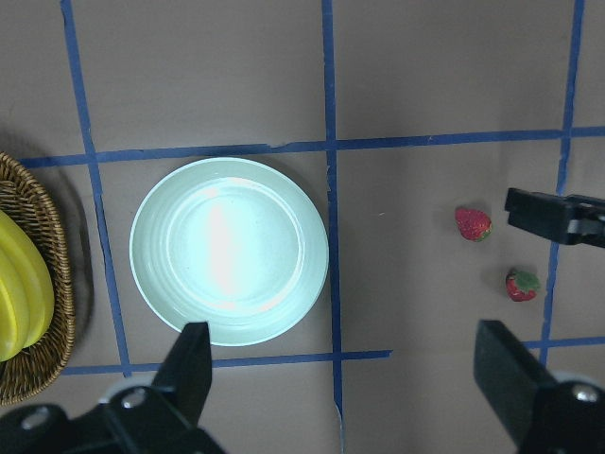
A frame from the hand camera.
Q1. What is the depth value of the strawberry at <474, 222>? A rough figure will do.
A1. Close to 44 centimetres.

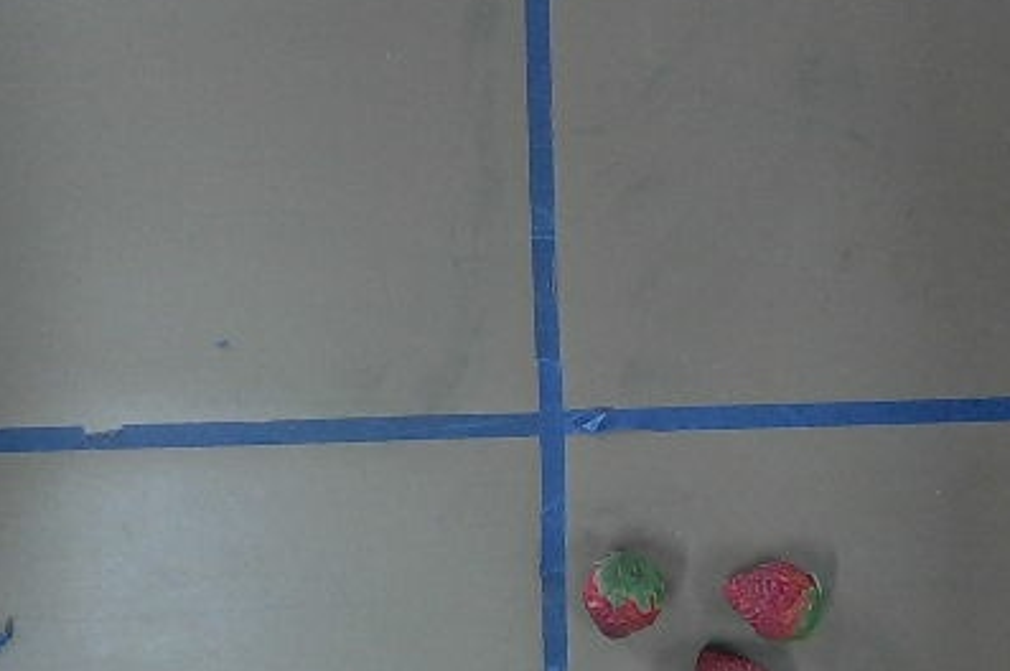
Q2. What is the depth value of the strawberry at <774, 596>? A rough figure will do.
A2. Close to 46 centimetres.

